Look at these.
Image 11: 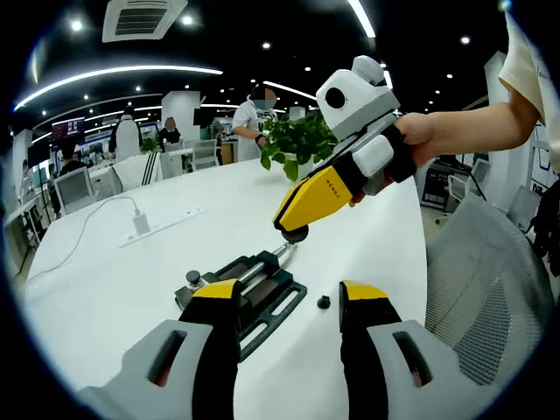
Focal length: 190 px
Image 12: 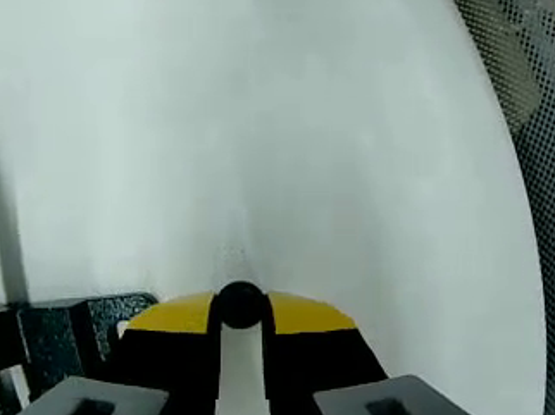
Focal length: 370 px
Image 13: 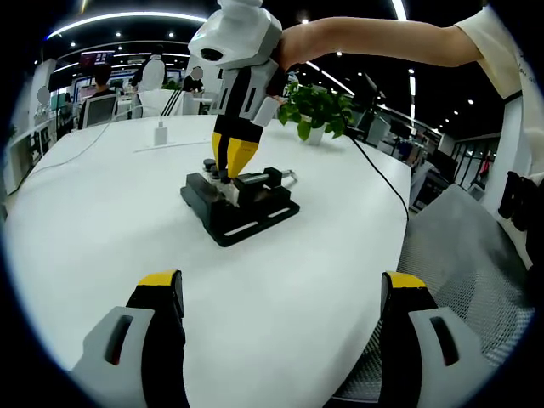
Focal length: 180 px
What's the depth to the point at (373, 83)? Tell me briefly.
About 1.703 m.

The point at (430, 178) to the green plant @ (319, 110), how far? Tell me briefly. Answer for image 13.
Looks like 2.506 m.

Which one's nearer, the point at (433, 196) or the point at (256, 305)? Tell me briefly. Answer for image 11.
The point at (256, 305) is closer.

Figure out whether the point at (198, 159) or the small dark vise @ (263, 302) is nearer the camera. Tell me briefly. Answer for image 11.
Looks like the small dark vise @ (263, 302).

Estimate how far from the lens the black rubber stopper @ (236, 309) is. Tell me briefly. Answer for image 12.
Maybe 0.127 m.

